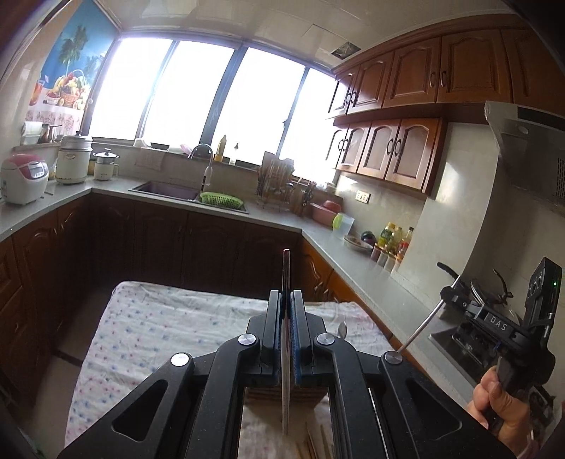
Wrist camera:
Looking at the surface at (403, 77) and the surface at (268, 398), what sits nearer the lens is the surface at (268, 398).
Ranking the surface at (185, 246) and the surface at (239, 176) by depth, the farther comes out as the surface at (239, 176).
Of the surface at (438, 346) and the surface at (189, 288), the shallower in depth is the surface at (438, 346).
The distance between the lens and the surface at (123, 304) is three hundred ninety-nine millimetres.
